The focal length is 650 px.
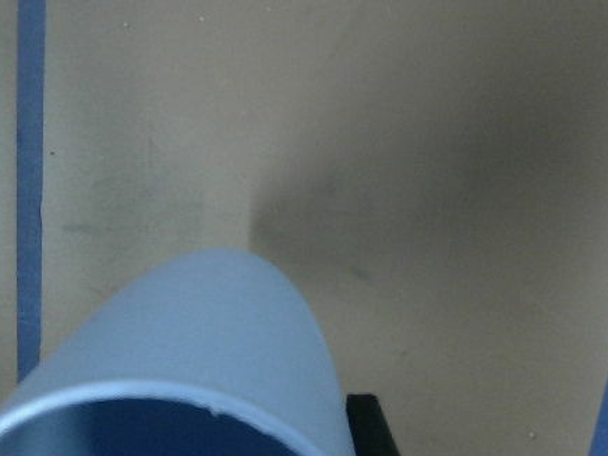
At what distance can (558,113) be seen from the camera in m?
0.231

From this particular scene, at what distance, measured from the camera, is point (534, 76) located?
0.746ft

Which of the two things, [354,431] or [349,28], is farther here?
[349,28]

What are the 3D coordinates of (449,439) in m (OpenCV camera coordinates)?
(0.060, 0.087, 0.270)

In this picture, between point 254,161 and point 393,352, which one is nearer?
point 254,161

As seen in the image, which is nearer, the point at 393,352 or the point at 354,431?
the point at 354,431

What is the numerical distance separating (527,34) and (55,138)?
17.4cm

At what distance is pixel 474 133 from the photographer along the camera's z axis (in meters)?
0.234

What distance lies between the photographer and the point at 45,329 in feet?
0.855

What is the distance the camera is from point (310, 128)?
23.5 centimetres

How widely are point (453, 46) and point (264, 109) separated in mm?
70

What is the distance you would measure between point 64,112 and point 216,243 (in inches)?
2.91

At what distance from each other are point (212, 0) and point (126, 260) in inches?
4.05

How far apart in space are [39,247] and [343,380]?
0.131m

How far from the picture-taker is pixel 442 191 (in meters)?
0.240

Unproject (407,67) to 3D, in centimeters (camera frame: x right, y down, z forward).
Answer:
(3.7, -5.7, 22.8)

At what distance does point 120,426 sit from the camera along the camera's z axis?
0.176 metres

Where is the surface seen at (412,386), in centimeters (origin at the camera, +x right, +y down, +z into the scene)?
(4.3, 6.4, 26.3)

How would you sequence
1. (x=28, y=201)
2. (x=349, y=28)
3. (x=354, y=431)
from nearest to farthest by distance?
(x=354, y=431) < (x=349, y=28) < (x=28, y=201)

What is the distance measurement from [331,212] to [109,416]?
10.9cm

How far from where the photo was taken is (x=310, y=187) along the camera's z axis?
0.790 feet

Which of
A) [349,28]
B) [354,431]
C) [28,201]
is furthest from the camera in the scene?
[28,201]

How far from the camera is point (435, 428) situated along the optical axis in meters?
0.269
